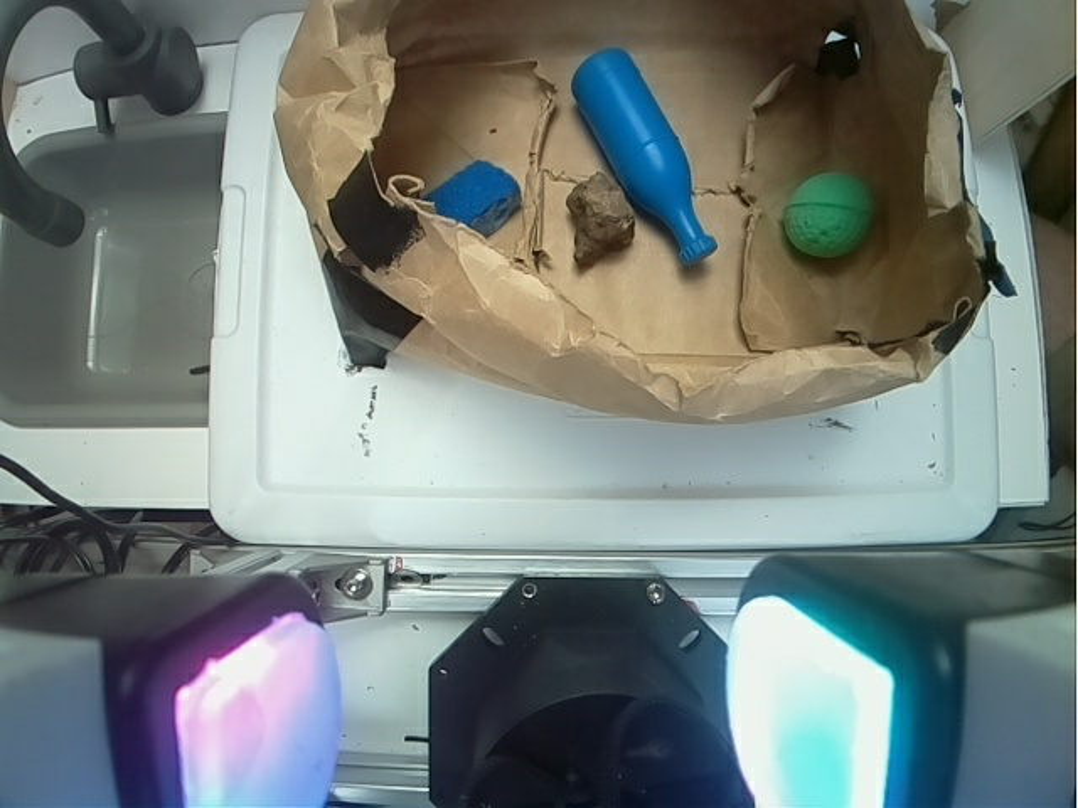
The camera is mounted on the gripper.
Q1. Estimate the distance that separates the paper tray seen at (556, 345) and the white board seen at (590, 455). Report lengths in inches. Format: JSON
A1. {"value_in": 4.9}

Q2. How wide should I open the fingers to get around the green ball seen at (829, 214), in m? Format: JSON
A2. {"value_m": 0.040}

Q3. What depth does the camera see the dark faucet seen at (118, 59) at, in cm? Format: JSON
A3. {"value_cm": 27.5}

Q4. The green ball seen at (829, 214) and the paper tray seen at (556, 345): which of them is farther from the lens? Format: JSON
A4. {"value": "green ball"}

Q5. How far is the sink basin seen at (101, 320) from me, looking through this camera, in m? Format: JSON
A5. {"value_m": 0.360}

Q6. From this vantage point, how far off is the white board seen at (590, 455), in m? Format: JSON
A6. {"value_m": 0.276}

